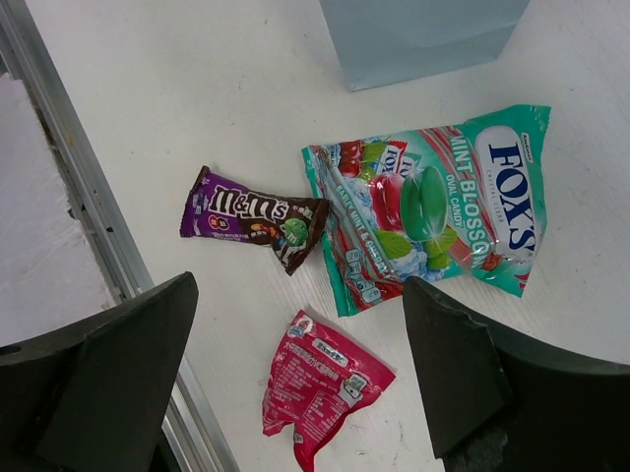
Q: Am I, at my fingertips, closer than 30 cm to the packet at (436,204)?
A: yes
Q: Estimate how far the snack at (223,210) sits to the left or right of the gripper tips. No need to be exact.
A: 7 cm left
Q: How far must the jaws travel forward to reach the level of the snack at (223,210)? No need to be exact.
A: ~13 cm
